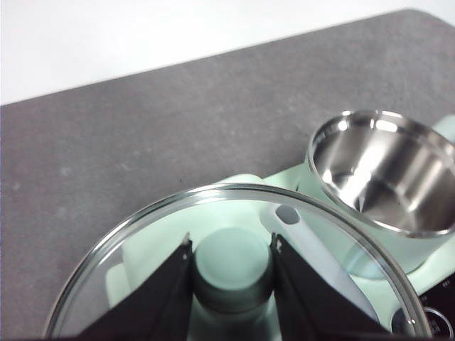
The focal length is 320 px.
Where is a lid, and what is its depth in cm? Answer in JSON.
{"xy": [232, 244], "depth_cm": 11.3}
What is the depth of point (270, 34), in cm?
72.4
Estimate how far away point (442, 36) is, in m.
0.786
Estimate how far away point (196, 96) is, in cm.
59.2
